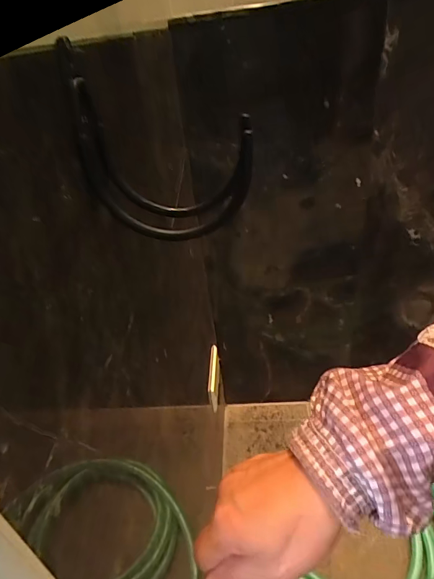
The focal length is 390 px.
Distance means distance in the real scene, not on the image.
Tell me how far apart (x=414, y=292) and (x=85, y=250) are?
105.8 cm

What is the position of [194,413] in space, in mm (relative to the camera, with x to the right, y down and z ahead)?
(-77, 437, 1378)

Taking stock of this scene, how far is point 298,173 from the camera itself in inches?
36.62

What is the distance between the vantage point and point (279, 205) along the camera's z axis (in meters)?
0.989

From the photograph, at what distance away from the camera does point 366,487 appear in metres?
0.212

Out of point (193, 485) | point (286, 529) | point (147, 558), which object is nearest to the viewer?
point (286, 529)

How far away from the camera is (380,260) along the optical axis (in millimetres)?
1061

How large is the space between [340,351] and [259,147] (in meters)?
0.748

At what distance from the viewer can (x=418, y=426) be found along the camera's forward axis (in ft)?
0.683

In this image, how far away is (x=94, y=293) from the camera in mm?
334

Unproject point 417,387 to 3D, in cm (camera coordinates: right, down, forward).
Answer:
(11.3, 5.5, 22.0)

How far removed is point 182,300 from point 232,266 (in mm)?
331

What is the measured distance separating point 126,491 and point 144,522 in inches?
3.69

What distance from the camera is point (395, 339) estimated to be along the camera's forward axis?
126.4 cm

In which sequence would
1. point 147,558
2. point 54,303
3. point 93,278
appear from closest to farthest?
point 54,303, point 93,278, point 147,558

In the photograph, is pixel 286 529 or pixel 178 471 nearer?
pixel 286 529

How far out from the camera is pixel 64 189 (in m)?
0.297

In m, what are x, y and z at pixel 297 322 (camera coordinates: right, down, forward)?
(0.249, 0.103, 1.218)

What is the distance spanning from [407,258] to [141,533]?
40.14 inches

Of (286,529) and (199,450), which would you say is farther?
(199,450)

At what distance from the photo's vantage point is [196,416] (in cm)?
137.8

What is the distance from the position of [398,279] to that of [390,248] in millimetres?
109
